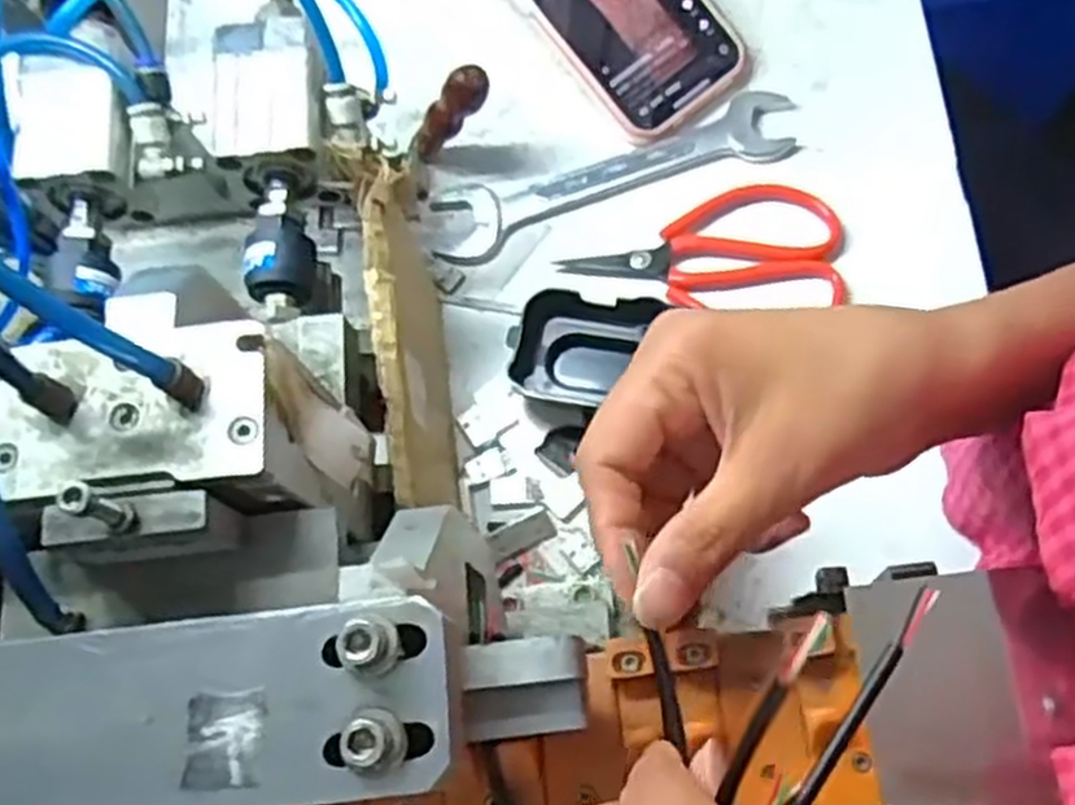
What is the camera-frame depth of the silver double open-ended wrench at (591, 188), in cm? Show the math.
Edges: (437, 231), (791, 112)
Real span across the line of sight ≈ 18.0 cm
Span in the image = sqrt((791 - 437)^2 + (231 - 112)^2) = 373 px
Focal length ≈ 980 px
Distance = focal length * real span / span in the image = 980 * 18.0 / 373 = 47.3 cm
